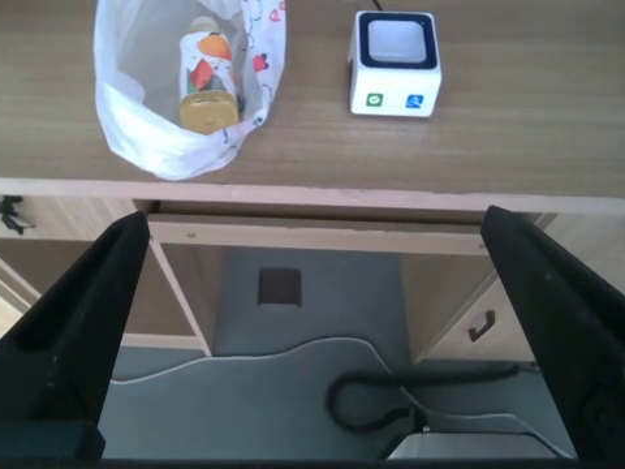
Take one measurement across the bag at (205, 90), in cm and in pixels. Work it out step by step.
True span ≈ 18.3 cm
Endpoints: (95, 90), (276, 90)
Span in pixels = 276 − 95 = 181 px
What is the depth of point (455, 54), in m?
0.58
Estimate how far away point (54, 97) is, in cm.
53.8
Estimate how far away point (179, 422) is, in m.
1.01
